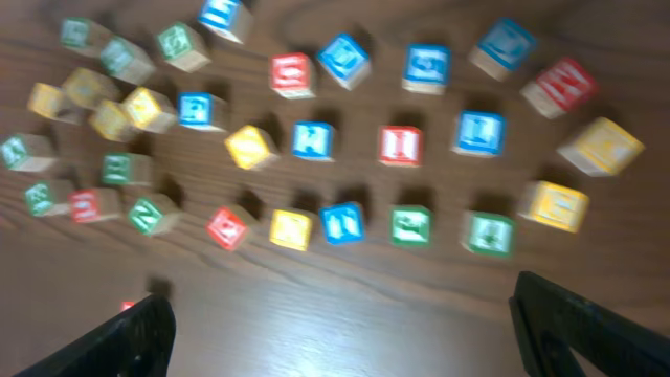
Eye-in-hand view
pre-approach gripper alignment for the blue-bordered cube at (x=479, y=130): Right 11.5 centimetres, up 0.1 centimetres
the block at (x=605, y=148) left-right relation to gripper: Right
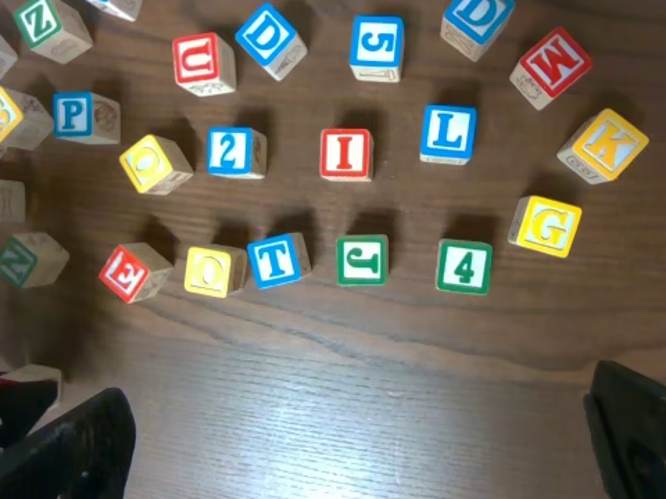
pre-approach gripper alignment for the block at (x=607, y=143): Right 14.7 centimetres, up 2.0 centimetres
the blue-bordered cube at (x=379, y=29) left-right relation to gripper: Right
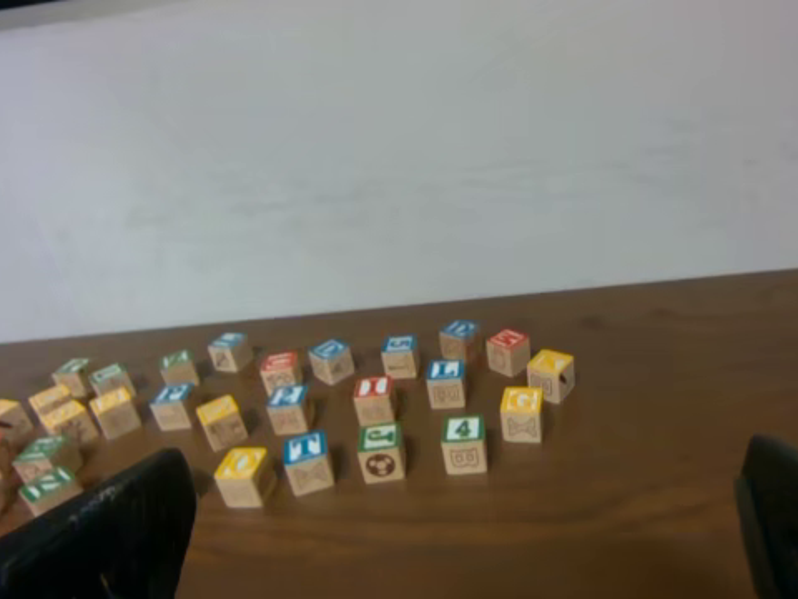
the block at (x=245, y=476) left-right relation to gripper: Left
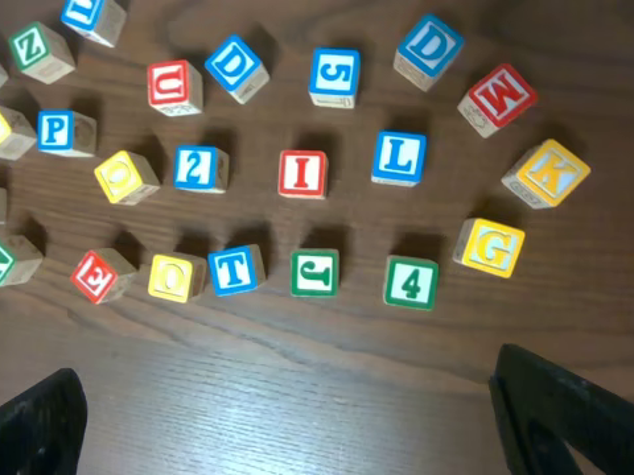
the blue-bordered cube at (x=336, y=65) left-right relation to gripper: Right
